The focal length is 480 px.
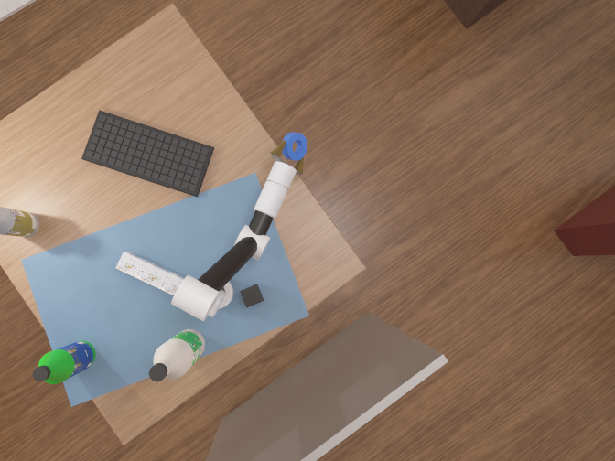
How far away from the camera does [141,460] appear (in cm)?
192.2

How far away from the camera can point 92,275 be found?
115.0 centimetres

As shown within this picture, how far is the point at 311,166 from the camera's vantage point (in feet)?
6.70

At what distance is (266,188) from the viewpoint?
1.08 meters

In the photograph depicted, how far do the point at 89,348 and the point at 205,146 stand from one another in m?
0.56

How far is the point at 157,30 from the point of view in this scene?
120.3 centimetres

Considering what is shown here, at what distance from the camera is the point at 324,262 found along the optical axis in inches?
46.64

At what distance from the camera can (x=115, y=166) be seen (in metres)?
1.16

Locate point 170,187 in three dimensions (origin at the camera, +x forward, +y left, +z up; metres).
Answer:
(1.162, 0.337, 0.105)

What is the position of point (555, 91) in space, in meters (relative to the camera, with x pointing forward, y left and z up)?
(2.121, -1.074, 0.601)

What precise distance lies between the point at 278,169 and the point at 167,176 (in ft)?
0.96

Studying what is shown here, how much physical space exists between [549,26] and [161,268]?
1.99 m

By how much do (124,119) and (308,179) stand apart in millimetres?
986

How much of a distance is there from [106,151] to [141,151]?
3.36 inches

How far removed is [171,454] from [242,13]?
1886 mm

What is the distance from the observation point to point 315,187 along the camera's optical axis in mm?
2037

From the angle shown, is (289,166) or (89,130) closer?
(289,166)

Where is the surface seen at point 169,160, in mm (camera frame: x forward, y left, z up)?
(1165, 340, 173)

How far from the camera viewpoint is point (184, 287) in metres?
0.80
